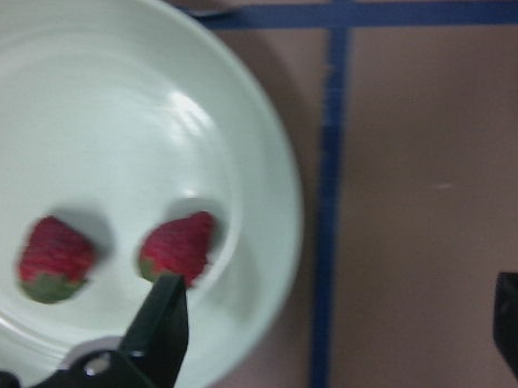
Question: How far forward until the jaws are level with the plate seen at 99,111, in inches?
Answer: Approximately 2.7 in.

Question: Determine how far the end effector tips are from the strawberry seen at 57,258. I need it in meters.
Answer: The gap is 0.124 m.

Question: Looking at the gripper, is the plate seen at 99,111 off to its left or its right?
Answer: Left.

